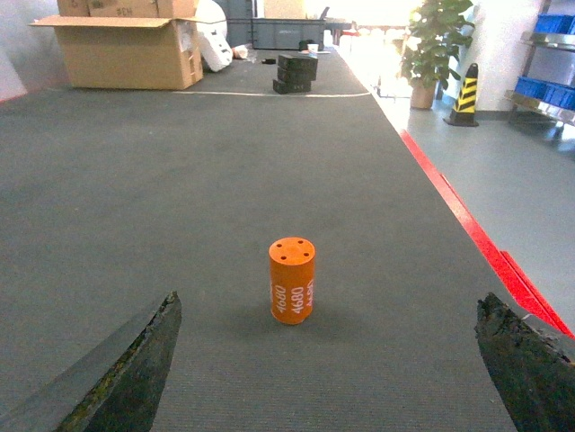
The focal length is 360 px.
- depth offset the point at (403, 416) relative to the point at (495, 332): 200 millimeters
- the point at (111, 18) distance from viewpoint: 1292 millimeters
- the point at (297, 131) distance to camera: 962 millimeters
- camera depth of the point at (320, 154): 824 millimeters
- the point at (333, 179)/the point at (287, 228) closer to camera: the point at (287, 228)
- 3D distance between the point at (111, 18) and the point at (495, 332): 1591 millimeters
